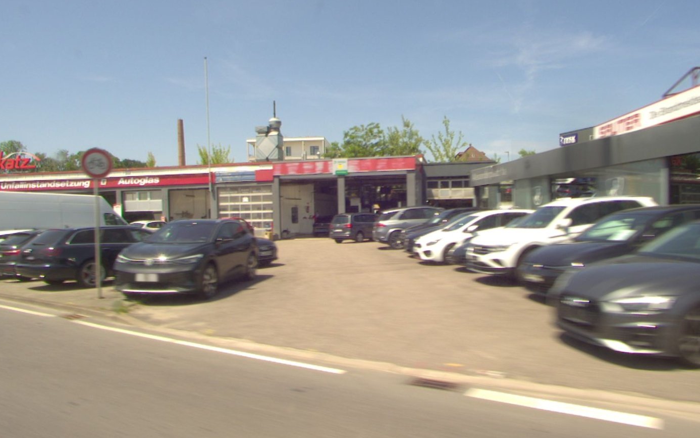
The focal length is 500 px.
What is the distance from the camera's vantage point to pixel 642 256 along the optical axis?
6175mm

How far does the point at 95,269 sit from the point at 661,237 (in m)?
11.9

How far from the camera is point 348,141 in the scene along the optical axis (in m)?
53.7

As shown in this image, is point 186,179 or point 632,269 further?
point 186,179

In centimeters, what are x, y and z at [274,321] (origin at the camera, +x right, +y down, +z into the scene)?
(-121, 157, 794)

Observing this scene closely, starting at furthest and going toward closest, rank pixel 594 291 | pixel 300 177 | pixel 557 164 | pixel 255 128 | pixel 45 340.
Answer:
pixel 255 128
pixel 300 177
pixel 557 164
pixel 45 340
pixel 594 291

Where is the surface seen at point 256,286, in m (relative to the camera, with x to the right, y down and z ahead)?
(-2.27, 1.56, 11.98)

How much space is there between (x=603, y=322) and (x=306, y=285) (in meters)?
7.83

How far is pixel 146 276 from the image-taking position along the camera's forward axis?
9712 millimetres

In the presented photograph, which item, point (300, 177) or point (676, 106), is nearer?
point (676, 106)

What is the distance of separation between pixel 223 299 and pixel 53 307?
10.3ft

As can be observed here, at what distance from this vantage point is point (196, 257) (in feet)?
32.8

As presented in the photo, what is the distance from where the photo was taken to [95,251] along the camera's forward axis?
12.2m

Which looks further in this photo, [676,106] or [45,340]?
[676,106]

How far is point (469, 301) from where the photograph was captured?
28.7 ft

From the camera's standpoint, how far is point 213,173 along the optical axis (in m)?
34.9

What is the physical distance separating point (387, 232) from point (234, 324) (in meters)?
14.2

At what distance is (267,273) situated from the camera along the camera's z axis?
15.0 metres

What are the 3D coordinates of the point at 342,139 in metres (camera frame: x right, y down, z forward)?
(-0.76, -8.23, 53.58)

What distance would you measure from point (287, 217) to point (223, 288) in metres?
28.1

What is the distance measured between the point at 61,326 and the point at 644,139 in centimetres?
1332

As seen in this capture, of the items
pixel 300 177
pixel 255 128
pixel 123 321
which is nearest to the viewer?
pixel 123 321

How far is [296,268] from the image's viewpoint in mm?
16124
